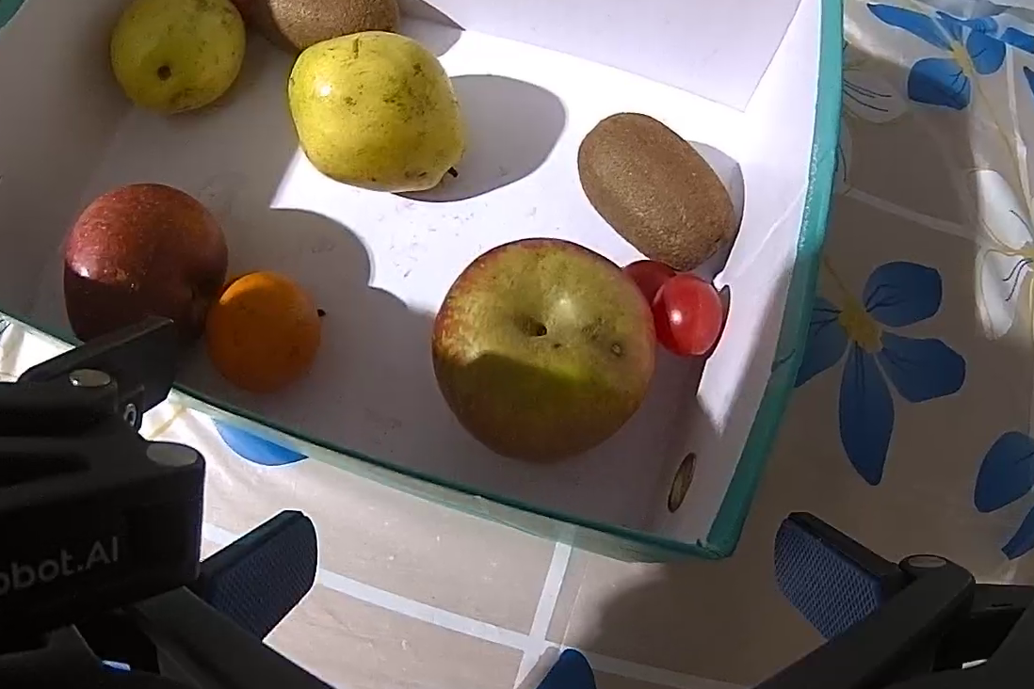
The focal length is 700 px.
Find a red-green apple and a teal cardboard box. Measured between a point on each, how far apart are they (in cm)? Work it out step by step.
Red-green apple: pixel (544, 344), depth ≈ 20.4 cm
Teal cardboard box: pixel (817, 114), depth ≈ 18.4 cm
Difference in the image plane ≈ 10.3 cm
Depth difference = 20.4 − 18.4 = 2.0 cm
Distance = √(difference in the image plane² + depth difference²) = √(10.3² + 2.0²) = 10.5 cm
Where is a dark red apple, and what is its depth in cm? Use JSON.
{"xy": [144, 260], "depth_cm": 20.4}
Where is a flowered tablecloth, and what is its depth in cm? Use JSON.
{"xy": [1006, 283], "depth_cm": 28.1}
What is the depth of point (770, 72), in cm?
26.4
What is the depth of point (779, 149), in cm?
22.6
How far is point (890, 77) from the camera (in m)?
0.31
